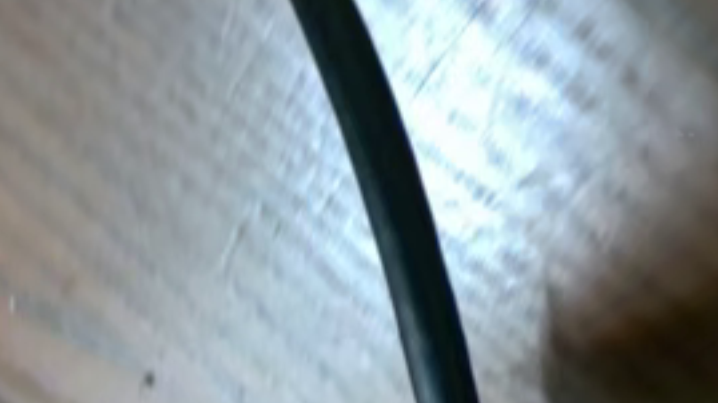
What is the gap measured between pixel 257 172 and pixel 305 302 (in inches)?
0.74

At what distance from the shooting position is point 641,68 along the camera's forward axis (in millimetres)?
77

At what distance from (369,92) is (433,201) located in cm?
2.0

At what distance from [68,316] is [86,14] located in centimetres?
5.4

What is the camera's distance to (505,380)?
103 mm

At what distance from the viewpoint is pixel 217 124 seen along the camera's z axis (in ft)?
0.351

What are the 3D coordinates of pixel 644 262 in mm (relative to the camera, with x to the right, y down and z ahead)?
(29, 6, 86)

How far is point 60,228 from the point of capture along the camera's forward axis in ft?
0.434

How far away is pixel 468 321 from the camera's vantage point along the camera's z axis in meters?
0.101

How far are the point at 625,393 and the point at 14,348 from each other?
107 mm

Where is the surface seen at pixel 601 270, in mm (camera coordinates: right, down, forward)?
(26, 7, 89)

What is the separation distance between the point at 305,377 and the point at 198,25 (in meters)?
0.050

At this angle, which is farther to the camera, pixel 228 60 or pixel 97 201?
pixel 97 201

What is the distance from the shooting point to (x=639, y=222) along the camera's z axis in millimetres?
84

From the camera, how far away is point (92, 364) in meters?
0.146

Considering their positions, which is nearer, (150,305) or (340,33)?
(340,33)

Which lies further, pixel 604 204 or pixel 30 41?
pixel 30 41

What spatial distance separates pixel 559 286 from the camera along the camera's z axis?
0.305 feet

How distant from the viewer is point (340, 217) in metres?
0.104

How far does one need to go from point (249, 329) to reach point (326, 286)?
1.8 cm

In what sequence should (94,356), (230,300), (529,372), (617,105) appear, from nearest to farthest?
(617,105), (529,372), (230,300), (94,356)

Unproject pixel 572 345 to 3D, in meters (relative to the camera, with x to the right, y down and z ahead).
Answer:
(0.024, 0.016, 0.096)

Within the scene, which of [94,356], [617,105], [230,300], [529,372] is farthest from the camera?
[94,356]
